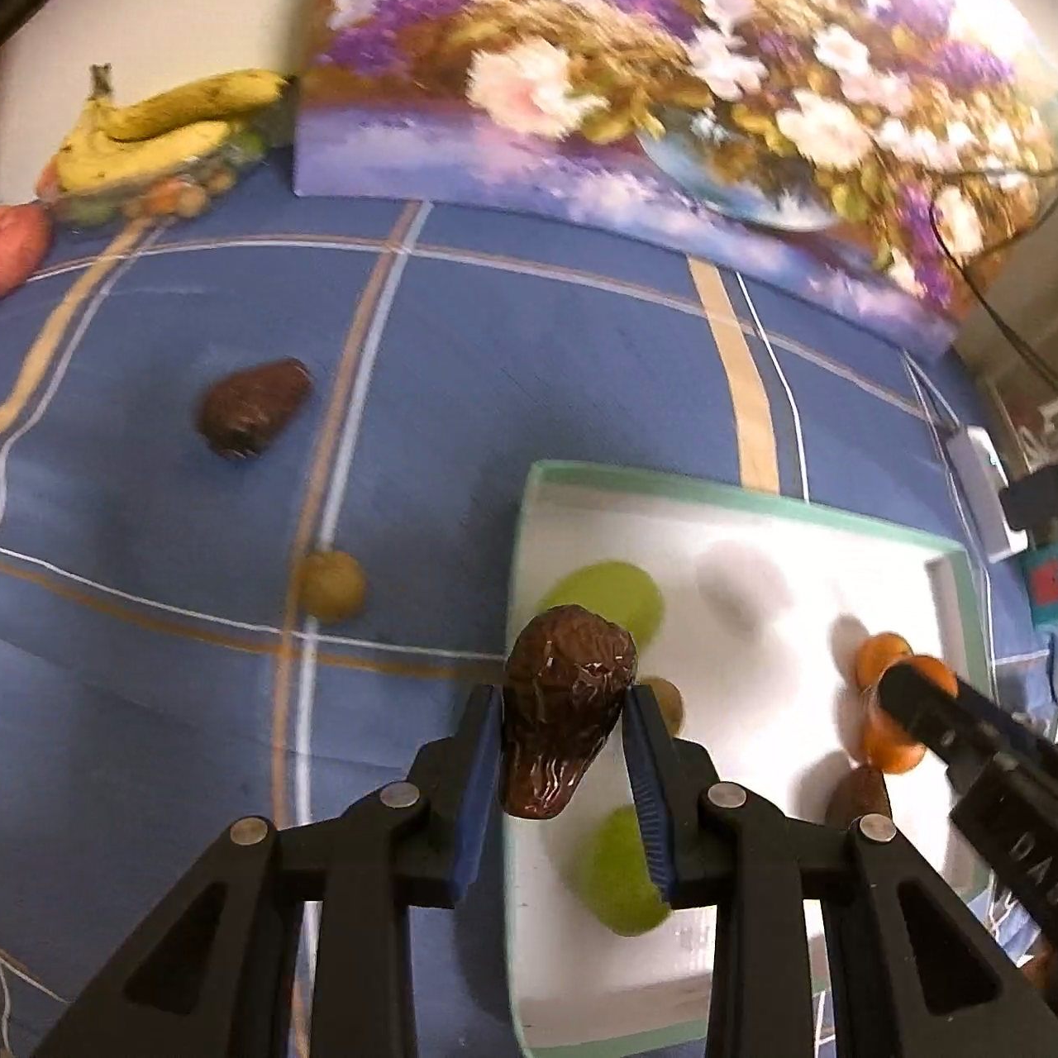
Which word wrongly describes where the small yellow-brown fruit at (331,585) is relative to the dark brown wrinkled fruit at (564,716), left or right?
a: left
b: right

b

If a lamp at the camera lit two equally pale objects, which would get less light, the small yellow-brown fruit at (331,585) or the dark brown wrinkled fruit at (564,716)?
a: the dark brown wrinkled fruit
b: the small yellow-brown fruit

b

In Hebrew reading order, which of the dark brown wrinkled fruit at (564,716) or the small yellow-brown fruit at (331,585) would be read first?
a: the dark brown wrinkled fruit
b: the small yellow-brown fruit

a

